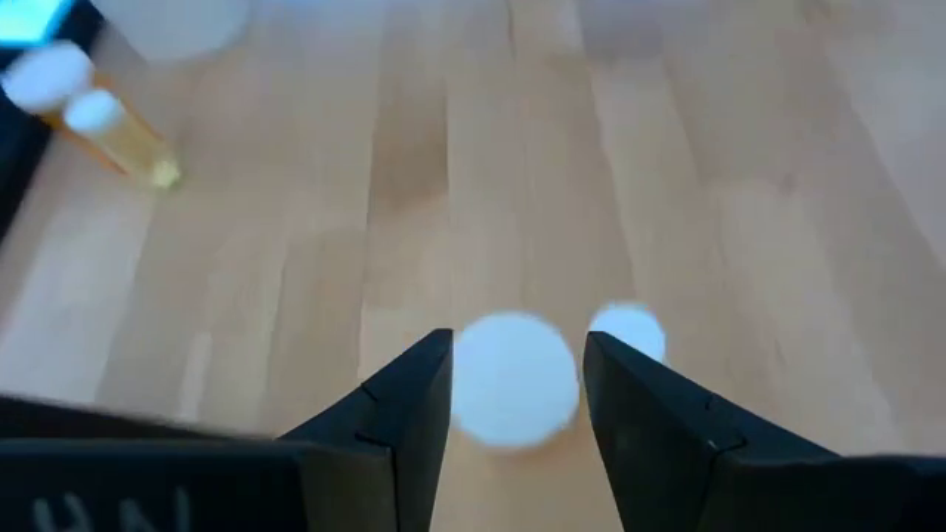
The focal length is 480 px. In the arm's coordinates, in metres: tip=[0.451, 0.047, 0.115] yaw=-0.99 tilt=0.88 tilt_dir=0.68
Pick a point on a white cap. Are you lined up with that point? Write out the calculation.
White cap: at (515, 387)
Where the gripper would land if it went straight down: (529, 407)
Offset right in the picture ≈ -0.004 m
Offset up in the picture ≈ 0.006 m
Picture right, in the arm's axes = (cos(yaw), sin(yaw)) = (cos(-0.99), sin(-0.99)) = (0.549, -0.836)
Picture up, in the arm's axes = (-sin(yaw), cos(yaw)) = (0.836, 0.549)
Move = offset right · picture right + offset up · picture up = -0.004 · (0.549, -0.836) + 0.006 · (0.836, 0.549) = (0.003, 0.007) m
Goal = tip + move = (0.451, 0.047) + (0.003, 0.007) = (0.454, 0.054) m
Distance to move = √(0.003² + 0.007²) = 0.008 m
Lined up (within 0.02 m)? 0.008 < 0.02, so yes
